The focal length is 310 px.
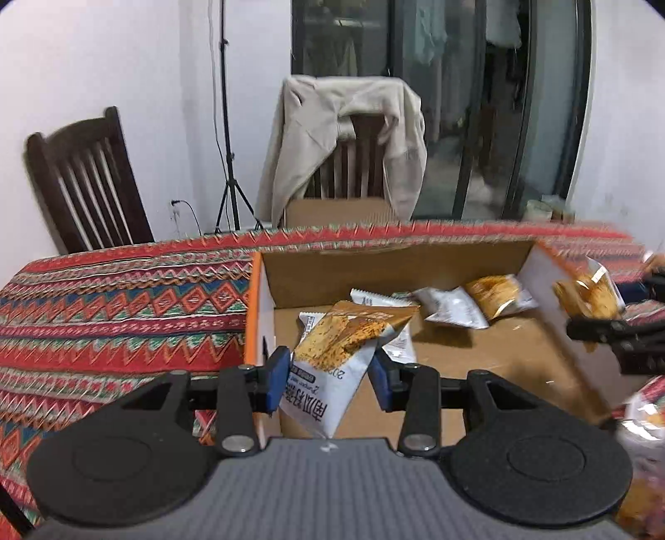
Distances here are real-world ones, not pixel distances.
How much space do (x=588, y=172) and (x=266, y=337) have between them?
277.9 centimetres

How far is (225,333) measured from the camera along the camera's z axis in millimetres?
276

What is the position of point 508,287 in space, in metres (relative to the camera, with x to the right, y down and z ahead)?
(0.193, 0.011, 0.299)

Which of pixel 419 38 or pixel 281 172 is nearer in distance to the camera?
pixel 281 172

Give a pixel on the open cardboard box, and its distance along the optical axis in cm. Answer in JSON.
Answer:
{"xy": [374, 258], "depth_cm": 29.0}

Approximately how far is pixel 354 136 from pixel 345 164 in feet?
0.347

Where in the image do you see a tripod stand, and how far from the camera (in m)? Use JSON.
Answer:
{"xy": [226, 125], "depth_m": 1.245}

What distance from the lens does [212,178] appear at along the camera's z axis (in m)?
1.499

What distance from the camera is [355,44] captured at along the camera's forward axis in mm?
1397

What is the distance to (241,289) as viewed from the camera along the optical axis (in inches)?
12.96

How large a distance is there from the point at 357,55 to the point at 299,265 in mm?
1716

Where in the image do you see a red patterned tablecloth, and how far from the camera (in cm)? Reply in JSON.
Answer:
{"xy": [116, 308], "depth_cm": 29.5}

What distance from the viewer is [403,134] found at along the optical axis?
95.4 cm

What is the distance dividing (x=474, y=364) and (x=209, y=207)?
159.4 centimetres

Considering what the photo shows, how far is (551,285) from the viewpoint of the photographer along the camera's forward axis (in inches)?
11.21

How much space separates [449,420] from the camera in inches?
8.13

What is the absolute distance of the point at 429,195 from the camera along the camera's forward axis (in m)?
2.044

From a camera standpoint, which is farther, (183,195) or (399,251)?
(183,195)

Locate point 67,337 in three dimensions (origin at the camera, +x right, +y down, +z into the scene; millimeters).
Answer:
(-295, 67, 249)

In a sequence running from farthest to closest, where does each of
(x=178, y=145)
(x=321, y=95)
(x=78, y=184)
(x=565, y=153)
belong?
1. (x=565, y=153)
2. (x=178, y=145)
3. (x=321, y=95)
4. (x=78, y=184)

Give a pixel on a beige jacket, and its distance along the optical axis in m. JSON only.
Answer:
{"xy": [345, 132], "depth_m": 0.949}
